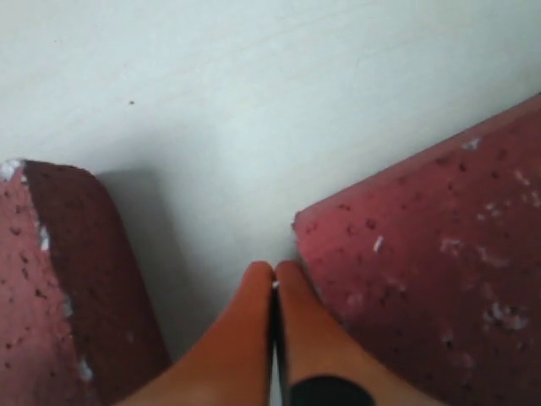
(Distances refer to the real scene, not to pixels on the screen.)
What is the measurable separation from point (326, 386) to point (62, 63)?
0.445 ft

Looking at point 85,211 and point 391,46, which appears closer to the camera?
point 85,211

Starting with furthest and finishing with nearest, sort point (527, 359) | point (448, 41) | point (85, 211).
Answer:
point (448, 41)
point (85, 211)
point (527, 359)

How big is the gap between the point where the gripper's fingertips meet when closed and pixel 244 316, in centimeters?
3.5

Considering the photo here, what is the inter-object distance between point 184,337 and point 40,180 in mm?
71

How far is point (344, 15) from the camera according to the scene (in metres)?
0.142

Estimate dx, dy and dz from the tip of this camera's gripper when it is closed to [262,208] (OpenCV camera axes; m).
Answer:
(-0.004, -0.024, 0.022)

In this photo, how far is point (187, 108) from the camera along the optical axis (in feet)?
0.469

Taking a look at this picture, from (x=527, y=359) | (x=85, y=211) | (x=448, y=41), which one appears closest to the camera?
(x=527, y=359)

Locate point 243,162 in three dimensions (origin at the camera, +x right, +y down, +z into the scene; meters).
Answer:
(-0.009, -0.007, 0.142)

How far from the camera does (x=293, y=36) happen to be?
0.466 ft

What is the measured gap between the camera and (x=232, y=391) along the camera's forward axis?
61 mm

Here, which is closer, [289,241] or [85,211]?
[85,211]

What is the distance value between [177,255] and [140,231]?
0.015 metres

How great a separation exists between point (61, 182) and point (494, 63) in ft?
0.454

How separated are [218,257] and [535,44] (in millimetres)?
127

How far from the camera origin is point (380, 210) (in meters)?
0.094

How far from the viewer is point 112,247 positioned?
127 mm

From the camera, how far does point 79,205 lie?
0.115m

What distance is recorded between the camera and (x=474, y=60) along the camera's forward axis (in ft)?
0.458

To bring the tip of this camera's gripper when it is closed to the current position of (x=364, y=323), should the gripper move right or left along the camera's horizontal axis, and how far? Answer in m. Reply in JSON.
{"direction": "right", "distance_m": 0.019}

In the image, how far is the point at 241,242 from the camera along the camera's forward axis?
5.56 inches

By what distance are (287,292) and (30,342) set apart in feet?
0.192

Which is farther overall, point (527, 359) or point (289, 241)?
point (289, 241)

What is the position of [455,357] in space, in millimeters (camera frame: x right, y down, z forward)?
(40, 37, 91)

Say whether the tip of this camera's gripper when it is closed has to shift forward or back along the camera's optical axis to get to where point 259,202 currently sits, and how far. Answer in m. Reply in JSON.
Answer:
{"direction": "forward", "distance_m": 0.022}

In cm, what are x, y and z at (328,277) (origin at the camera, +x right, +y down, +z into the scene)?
(1.3, 2.1, 9.5)
